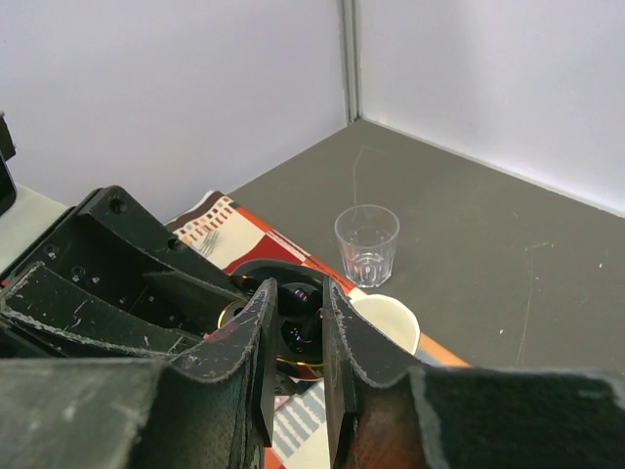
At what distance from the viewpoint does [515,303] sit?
19.21 inches

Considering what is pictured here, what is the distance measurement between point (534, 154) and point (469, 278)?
29.7cm

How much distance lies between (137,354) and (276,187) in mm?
597

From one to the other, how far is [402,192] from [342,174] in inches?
5.03

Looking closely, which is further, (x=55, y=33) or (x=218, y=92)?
(x=218, y=92)

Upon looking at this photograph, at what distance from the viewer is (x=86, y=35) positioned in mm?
517

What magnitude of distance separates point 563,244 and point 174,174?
644mm

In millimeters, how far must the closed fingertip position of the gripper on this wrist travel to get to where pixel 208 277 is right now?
60

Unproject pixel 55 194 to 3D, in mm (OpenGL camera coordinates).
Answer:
(-392, 65, -577)

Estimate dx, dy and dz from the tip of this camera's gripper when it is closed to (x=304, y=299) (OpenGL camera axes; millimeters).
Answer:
(1, -4, 0)

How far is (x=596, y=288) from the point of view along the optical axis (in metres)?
0.490

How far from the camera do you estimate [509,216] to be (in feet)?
1.983

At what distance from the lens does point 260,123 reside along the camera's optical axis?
0.767 meters

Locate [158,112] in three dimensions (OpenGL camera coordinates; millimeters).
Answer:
(-253, 206, -627)

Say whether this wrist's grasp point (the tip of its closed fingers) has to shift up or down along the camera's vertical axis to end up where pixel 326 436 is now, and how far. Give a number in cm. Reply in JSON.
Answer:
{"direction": "down", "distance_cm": 18.7}

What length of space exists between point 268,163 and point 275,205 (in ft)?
0.541

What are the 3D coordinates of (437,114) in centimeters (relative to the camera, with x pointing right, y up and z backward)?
(25.3, 24.9, -77.2)

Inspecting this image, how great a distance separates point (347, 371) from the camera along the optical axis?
69 mm

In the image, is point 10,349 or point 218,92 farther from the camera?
point 218,92

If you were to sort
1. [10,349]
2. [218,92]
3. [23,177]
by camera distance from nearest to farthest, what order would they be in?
[10,349], [23,177], [218,92]

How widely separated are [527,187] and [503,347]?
13.07 inches

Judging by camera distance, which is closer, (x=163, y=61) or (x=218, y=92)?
(x=163, y=61)

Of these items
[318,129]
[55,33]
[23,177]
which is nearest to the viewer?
[55,33]

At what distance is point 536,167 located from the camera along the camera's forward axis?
66.9 centimetres

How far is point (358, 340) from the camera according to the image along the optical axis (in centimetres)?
8.8

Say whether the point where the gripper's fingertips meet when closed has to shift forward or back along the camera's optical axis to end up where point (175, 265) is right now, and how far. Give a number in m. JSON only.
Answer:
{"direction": "forward", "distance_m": 0.036}

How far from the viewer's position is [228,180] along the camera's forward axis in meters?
0.774
